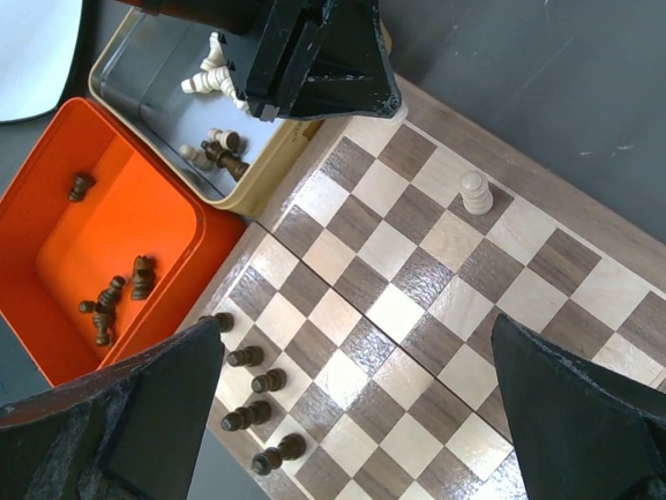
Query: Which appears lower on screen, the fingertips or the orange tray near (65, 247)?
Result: The fingertips are lower in the camera image.
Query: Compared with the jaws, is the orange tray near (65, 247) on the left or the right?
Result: Pretty sure it's left.
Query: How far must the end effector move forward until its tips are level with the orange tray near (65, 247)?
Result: Roughly 8.3 inches.
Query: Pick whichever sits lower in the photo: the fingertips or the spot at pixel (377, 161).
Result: The fingertips are lower in the photo.
